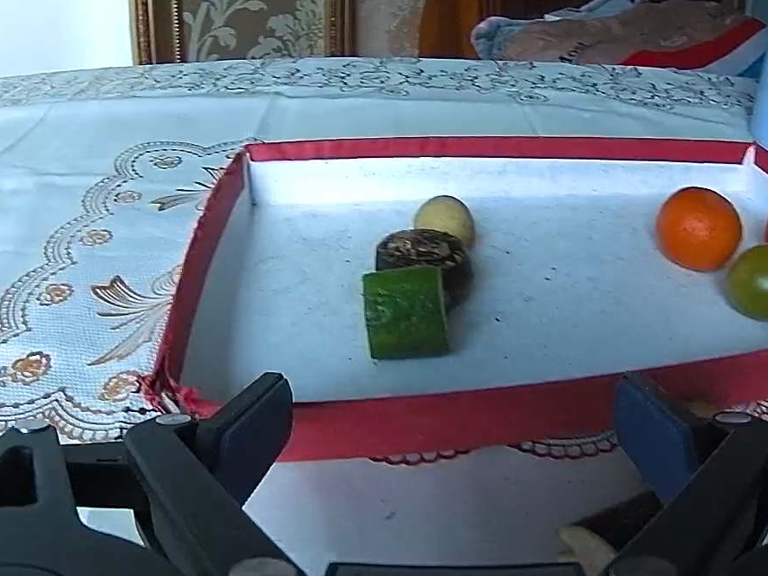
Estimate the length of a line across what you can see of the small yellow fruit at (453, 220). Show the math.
True size ≈ 2.7 cm
Endpoints: (419, 207), (474, 228)
Size in pixels = √((474 - 419)² + (228 - 207)²) = 59 px
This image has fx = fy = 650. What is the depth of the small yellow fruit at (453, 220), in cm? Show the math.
Depth = focal length × true size / size in pixels = 650 × 2.7 / 59 = 29.7 cm
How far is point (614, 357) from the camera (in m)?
0.244
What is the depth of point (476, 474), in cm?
19.0
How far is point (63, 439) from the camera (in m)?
0.181
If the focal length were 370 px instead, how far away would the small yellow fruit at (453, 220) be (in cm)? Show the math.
Depth = focal length × true size / size in pixels = 370 × 2.7 / 59 = 16.9 cm
